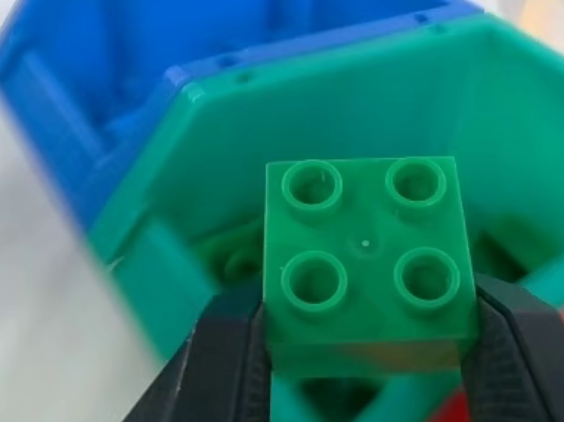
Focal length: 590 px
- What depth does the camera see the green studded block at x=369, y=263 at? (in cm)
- Roughly 9.3cm from the viewpoint.
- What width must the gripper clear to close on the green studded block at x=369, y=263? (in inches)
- 1.3in, roughly.
